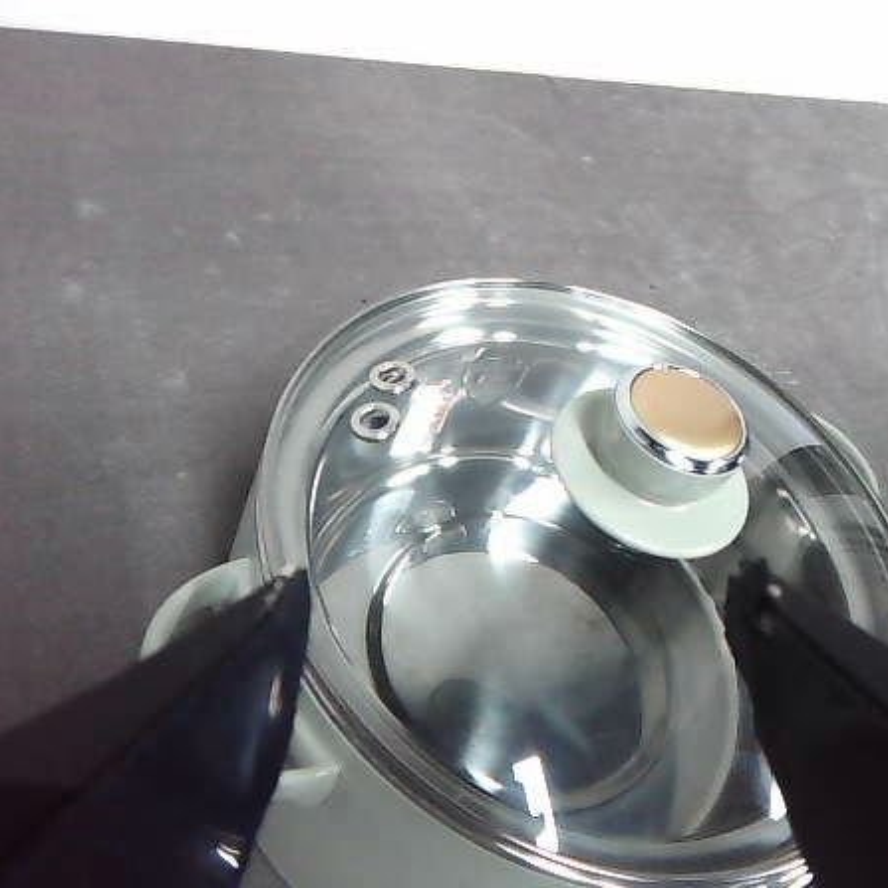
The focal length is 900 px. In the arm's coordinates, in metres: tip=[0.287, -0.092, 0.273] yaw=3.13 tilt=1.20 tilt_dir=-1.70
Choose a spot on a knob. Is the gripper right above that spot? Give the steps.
Knob: pixel (660, 455)
Where the gripper would land: below the picture
Offset right in the picture ≈ 0.063 m
Offset up in the picture ≈ 0.108 m
Picture right, in the arm's axes = (cos(yaw), sin(yaw)) = (cos(3.13), sin(3.13)) = (-1.000, 0.012)
Picture up, in the arm's axes = (-sin(yaw), cos(yaw)) = (-0.012, -1.000)
Move = offset right · picture right + offset up · picture up = 0.063 · (-1.000, 0.012) + 0.108 · (-0.012, -1.000) = (-0.064, -0.107) m
New position = tip + move = (0.287, -0.092) + (-0.064, -0.107) = (0.223, -0.199) m
Distance to move = √((-0.064)² + (-0.107)²) = 0.125 m
Lined up (within 0.02 m)? 0.125 ≥ 0.02, so no
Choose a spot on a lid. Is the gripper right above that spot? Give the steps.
Lid: pixel (587, 571)
Where the gripper would land: below the picture
Offset right in the picture ≈ 0.101 m
Offset up in the picture ≈ 0.190 m
Picture right, in the arm's axes = (cos(yaw), sin(yaw)) = (cos(3.13), sin(3.13)) = (-1.000, 0.012)
Picture up, in the arm's axes = (-sin(yaw), cos(yaw)) = (-0.012, -1.000)
Move = offset right · picture right + offset up · picture up = 0.101 · (-1.000, 0.012) + 0.190 · (-0.012, -1.000) = (-0.103, -0.189) m
New position = tip + move = (0.287, -0.092) + (-0.103, -0.189) = (0.184, -0.281) m
Distance to move = √((-0.103)² + (-0.189)²) = 0.215 m
Lined up (within 0.02 m)? 0.215 ≥ 0.02, so no
